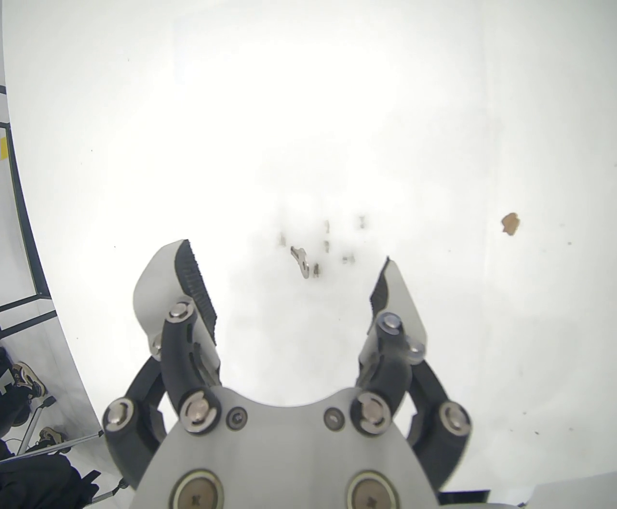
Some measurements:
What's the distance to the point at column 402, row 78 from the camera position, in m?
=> About 0.135 m
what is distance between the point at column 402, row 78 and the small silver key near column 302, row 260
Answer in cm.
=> About 13.1 cm
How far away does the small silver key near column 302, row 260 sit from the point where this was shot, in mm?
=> About 168 mm
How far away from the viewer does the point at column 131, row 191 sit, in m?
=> About 0.182 m
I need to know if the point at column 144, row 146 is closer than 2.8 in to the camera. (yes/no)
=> No
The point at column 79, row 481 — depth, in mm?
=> About 943 mm
